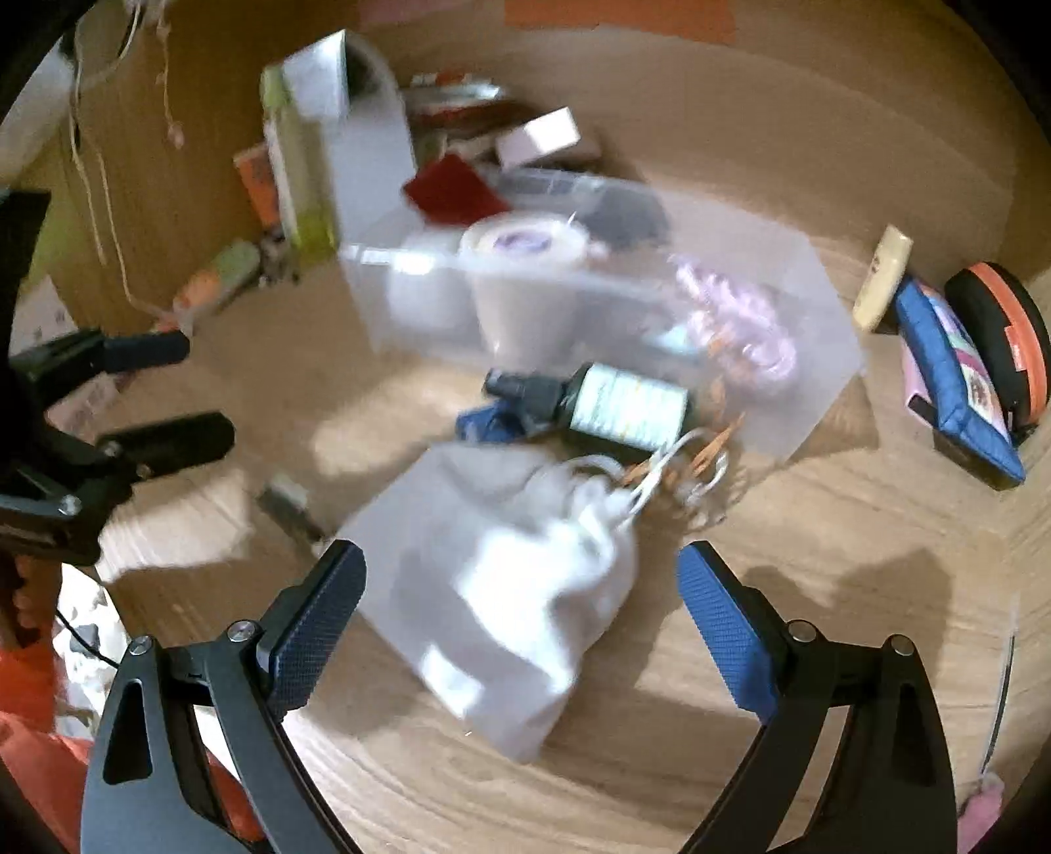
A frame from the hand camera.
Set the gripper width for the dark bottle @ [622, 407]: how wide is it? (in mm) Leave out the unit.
30
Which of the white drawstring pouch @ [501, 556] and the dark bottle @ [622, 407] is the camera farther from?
dark bottle
